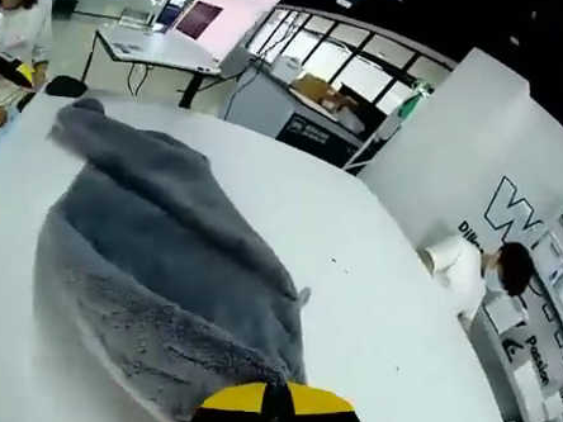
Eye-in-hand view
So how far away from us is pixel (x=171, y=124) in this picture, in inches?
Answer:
About 21.0in.
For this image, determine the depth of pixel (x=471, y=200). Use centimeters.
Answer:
About 241.1cm.
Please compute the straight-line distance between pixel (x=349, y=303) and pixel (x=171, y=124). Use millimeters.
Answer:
About 512mm.
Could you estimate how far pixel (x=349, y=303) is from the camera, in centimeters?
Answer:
About 42.5cm.
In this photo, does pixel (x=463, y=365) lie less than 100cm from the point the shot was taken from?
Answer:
Yes.
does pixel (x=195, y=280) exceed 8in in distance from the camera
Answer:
Yes.
